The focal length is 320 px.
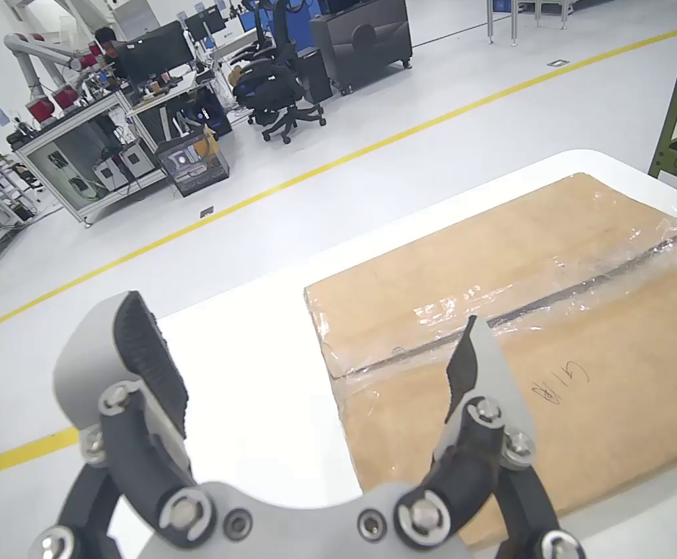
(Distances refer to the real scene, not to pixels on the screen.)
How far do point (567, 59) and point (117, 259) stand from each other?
3.671 metres

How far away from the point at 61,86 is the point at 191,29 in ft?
6.124

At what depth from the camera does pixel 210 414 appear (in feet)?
1.446

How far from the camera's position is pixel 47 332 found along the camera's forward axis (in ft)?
6.039

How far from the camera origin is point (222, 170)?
261.5cm

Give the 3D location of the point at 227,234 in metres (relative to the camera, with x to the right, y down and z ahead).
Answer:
(-0.726, -0.298, 2.036)

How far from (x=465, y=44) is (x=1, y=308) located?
4916 mm

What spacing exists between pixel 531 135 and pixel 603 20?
2186mm

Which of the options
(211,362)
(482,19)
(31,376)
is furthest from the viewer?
(482,19)

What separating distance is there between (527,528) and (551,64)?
3.237 metres

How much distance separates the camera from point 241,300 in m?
0.604

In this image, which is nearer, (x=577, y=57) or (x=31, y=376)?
(x=31, y=376)

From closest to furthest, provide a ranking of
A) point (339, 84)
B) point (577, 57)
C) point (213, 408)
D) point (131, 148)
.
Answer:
1. point (213, 408)
2. point (577, 57)
3. point (131, 148)
4. point (339, 84)

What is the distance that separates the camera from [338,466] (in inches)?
13.77

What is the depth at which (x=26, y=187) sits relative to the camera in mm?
4002

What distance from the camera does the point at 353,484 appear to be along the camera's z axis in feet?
1.095

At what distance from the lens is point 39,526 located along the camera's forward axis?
3.062 ft

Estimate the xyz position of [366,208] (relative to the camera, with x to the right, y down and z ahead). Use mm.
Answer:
(155, -389, 1788)

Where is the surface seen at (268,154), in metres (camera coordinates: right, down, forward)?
(-0.602, -1.071, 2.731)

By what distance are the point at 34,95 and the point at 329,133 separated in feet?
8.830

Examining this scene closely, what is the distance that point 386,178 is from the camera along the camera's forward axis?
194.8 cm

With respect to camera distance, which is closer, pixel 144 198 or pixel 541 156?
pixel 541 156

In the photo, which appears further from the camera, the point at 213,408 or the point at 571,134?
the point at 571,134
